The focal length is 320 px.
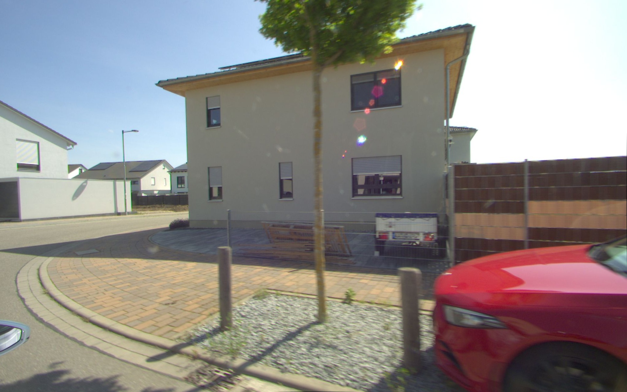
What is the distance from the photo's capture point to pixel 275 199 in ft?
39.7

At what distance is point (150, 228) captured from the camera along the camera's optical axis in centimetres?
1528

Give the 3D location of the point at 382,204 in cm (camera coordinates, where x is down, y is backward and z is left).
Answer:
(6, -1069, -229)

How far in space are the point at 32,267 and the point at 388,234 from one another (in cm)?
815

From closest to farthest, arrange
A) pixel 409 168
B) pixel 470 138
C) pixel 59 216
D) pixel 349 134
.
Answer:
pixel 409 168 → pixel 349 134 → pixel 59 216 → pixel 470 138

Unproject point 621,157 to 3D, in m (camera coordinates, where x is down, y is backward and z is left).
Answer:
(-0.60, -4.51, -4.33)

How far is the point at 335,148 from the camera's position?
11.0m

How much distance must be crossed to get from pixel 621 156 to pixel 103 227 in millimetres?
18990

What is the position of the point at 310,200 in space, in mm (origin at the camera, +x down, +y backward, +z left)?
(-57, -11564, 119)

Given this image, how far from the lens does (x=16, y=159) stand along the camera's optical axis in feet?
77.4

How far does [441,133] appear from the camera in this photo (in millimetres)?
9966

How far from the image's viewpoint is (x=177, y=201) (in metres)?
41.5

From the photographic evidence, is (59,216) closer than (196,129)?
No

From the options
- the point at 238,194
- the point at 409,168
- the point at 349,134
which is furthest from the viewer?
the point at 238,194

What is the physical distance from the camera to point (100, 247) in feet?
32.0

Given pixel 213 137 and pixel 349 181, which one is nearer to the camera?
pixel 349 181

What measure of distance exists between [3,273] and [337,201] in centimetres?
875

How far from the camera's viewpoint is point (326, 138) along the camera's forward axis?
37.1 ft

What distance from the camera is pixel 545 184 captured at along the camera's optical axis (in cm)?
492

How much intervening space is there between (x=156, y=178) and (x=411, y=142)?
2501 inches

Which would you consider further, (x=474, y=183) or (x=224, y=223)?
(x=224, y=223)

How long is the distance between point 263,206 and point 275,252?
5.26 meters

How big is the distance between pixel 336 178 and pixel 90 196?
20734mm
